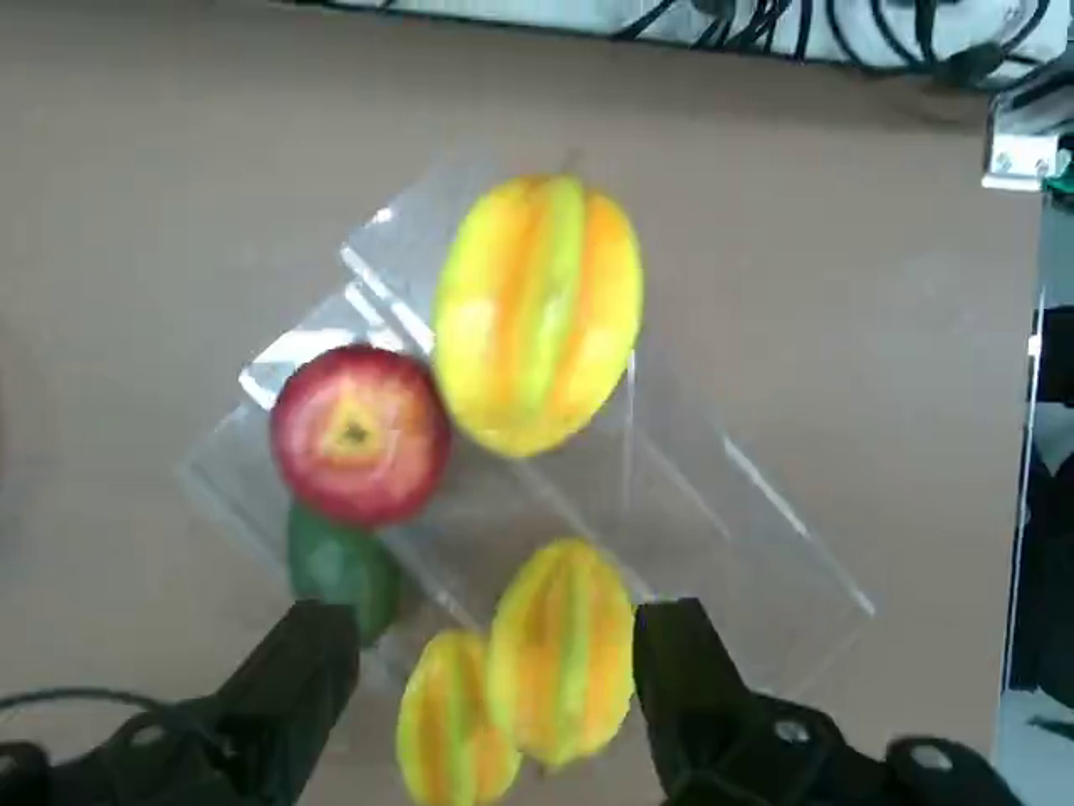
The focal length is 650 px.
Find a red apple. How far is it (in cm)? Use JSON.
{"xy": [359, 432], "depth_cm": 26.3}
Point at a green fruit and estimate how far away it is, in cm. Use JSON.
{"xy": [338, 563], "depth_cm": 33.7}
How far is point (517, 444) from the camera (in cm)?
23.7
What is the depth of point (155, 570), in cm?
40.6
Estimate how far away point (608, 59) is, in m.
0.424
